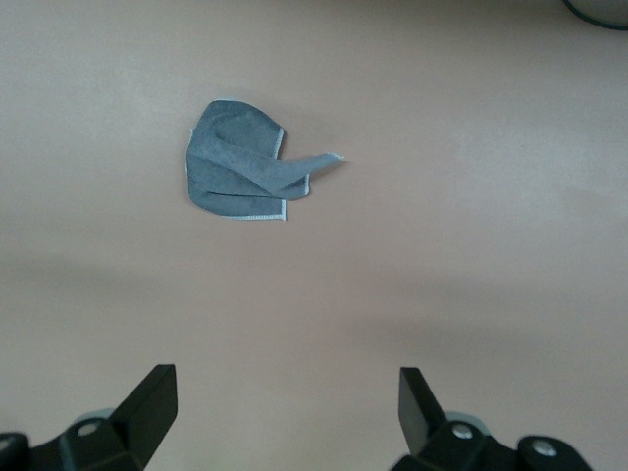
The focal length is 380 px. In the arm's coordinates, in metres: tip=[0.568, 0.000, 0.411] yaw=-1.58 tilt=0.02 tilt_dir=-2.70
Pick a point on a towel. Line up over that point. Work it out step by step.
Towel: pixel (238, 181)
Spot straight below the gripper: (304, 239)
Gap right in the picture ~ -0.093 m
Gap up in the picture ~ 0.089 m
Picture right, in the arm's axes = (cos(yaw), sin(yaw)) = (cos(-1.58), sin(-1.58)) = (-0.009, -1.000)
Picture up, in the arm's axes = (-sin(yaw), cos(yaw)) = (1.000, -0.009)
Move = gap right * picture right + gap up * picture up = -0.093 * (-0.009, -1.000) + 0.089 * (1.000, -0.009) = (0.090, 0.092) m
Target = tip + move = (0.568, 0.000) + (0.090, 0.092) = (0.658, 0.092) m
Length of the move = sqrt(0.090**2 + 0.092**2) = 0.129 m
Lined up to begin with (within 0.02 m)? 0.129 >= 0.02, so no
